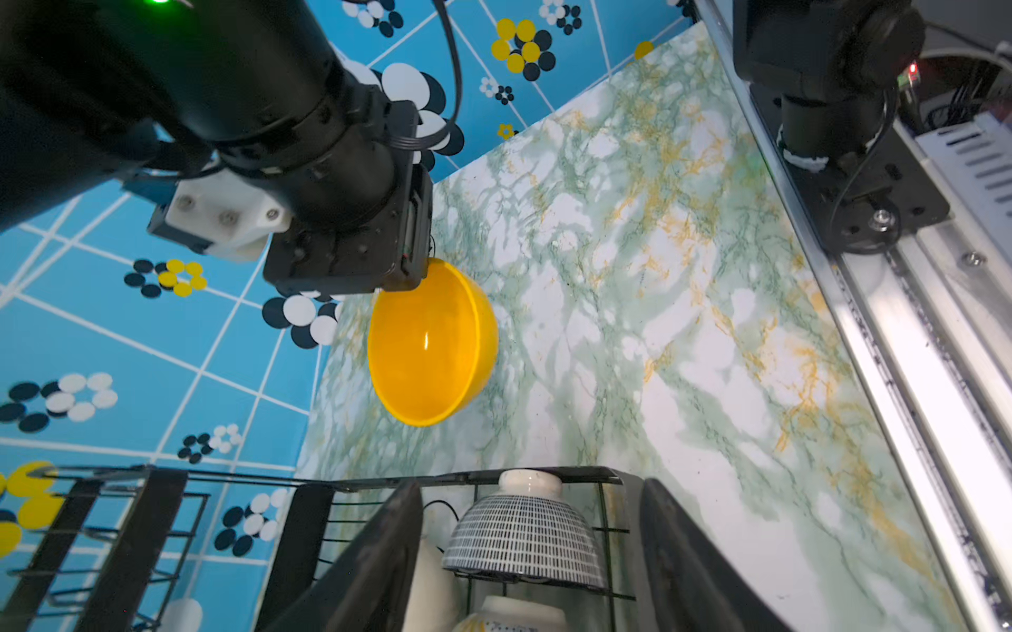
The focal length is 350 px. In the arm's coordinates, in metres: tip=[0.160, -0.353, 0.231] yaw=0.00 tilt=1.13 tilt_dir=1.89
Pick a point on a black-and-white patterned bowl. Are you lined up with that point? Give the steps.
Black-and-white patterned bowl: at (522, 539)
Spot straight below the gripper: (698, 523)
Gap right in the image ≈ -0.078 m
Gap up in the image ≈ -0.009 m
Image right, in the arm's axes = (cos(yaw), sin(yaw)) = (cos(0.00), sin(0.00)) = (1.000, 0.000)
Image up, in the arm's axes = (-sin(yaw), cos(yaw)) = (0.000, 1.000)
Move = gap right × image right + gap up × image up = -0.078 × (1.000, 0.000) + (-0.009) × (0.000, 1.000) = (-0.078, -0.009) m
Target = tip + move = (0.160, -0.353) + (-0.078, -0.009) = (0.082, -0.362) m
Length of the move = √((-0.078)² + (-0.009)²) = 0.079 m
Lined up (within 0.02 m)? 0.079 ≥ 0.02, so no
